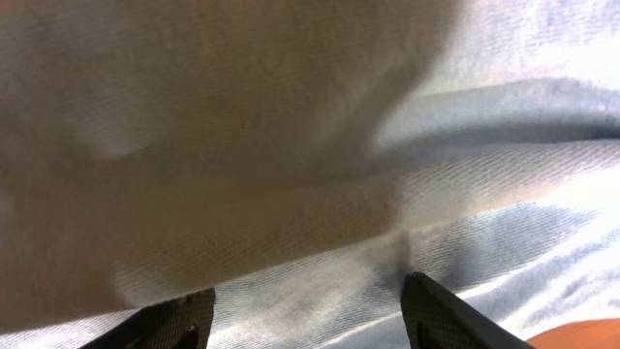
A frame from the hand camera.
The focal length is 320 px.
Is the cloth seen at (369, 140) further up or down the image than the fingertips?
up
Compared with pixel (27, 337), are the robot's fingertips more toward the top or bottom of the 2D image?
top
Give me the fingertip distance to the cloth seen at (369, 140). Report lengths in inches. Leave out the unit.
1.9
